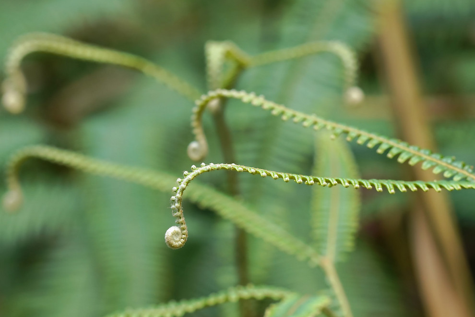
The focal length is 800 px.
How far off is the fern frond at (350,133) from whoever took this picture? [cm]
It's about 20.3 centimeters away.
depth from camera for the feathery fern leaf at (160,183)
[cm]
Around 25.4 centimeters.
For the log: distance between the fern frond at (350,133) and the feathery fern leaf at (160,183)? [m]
Around 0.074 meters, point to point.
